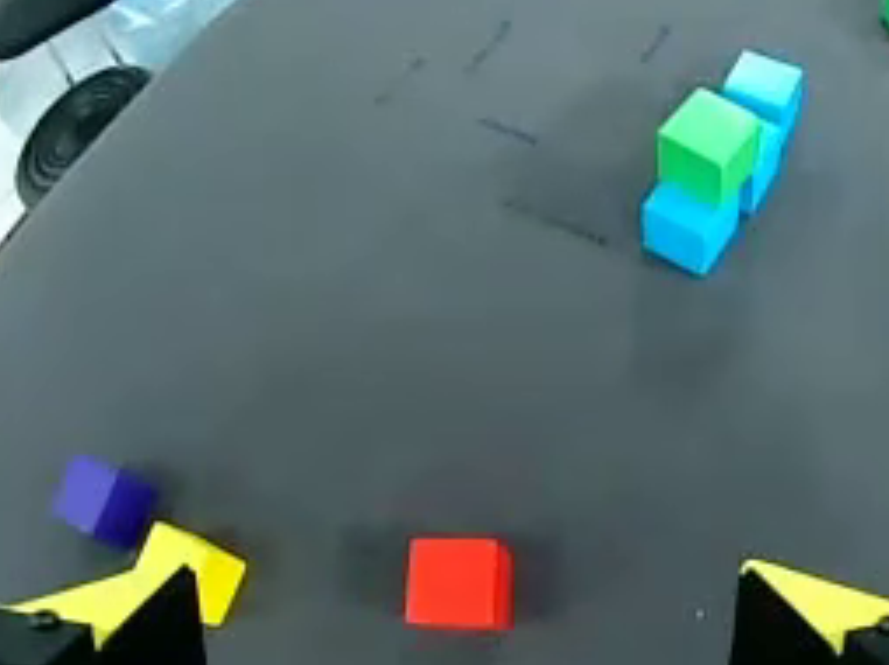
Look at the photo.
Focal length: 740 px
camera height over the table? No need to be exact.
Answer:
Around 11 inches
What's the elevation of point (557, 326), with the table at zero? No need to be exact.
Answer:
Around 0 inches
